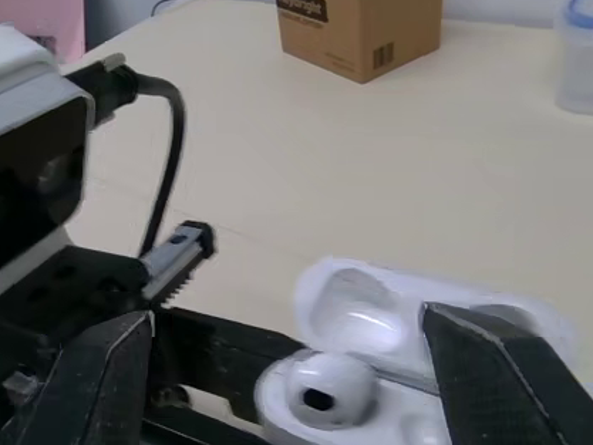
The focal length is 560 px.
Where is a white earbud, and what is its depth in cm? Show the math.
Pixel: (332, 388)
Opposite edges: (286, 390), (376, 390)
Size in pixels = 376 − 286 = 90 px
Physical size ≈ 1.6 cm
Distance from the camera = focal length × physical size / size in pixels = 560 × 1.6 / 90 = 10.0 cm
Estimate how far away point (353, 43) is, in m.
0.51
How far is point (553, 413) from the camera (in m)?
0.06
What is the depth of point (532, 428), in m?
0.07
